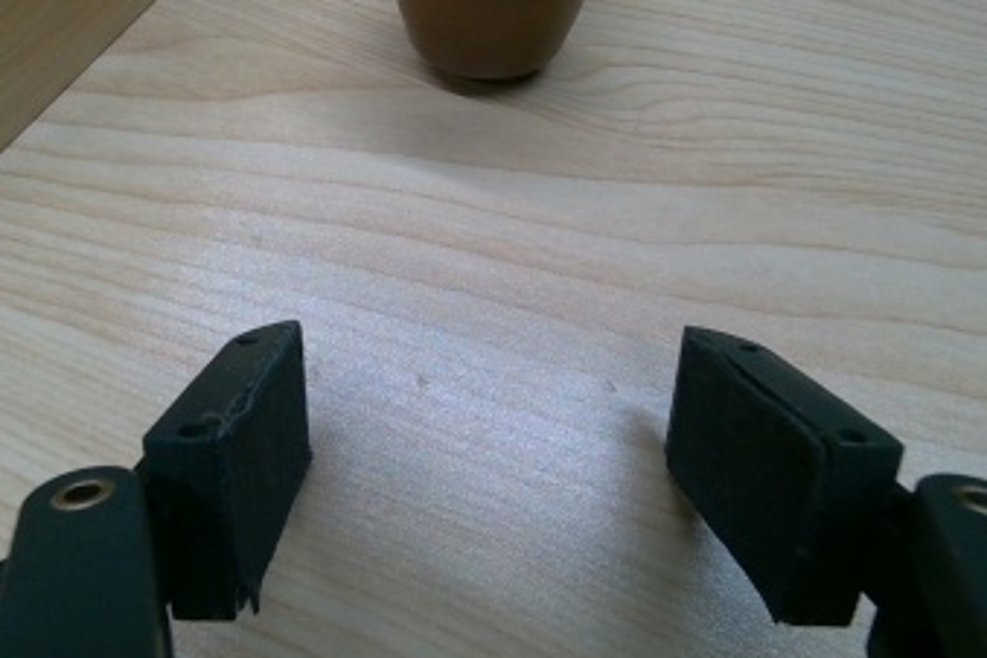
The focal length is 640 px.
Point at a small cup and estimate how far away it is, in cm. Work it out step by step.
Position in the image: (487, 39)
Edge pixels: (411, 39), (563, 39)
Size in the image = 563 − 411 = 152 px
Physical size ≈ 3.4 cm
Distance = focal length × physical size ÷ size in the image = 640 × 3.4 ÷ 152 = 14.3 cm
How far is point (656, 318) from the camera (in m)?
0.120
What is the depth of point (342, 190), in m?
0.135
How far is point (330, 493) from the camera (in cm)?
10.3
